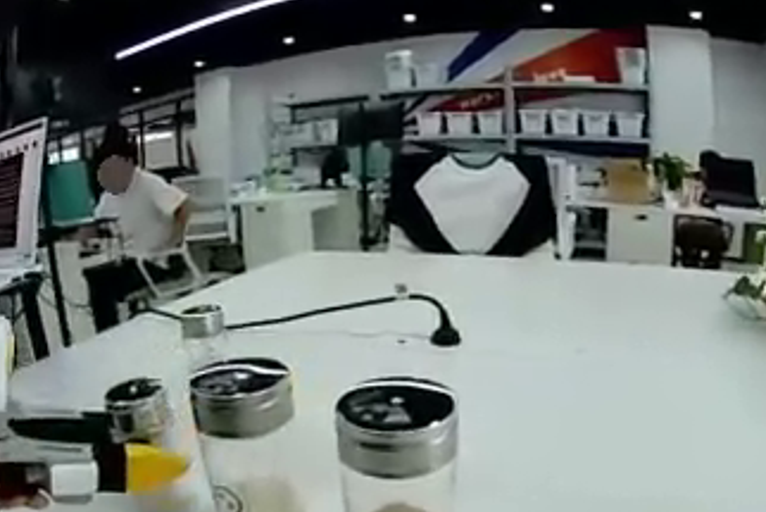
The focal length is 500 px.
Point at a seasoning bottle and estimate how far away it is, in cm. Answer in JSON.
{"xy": [398, 425], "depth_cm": 19.7}
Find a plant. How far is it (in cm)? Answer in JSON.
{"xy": [672, 170], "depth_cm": 267.6}
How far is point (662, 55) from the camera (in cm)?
395.3
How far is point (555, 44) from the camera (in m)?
4.513
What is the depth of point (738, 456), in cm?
33.1
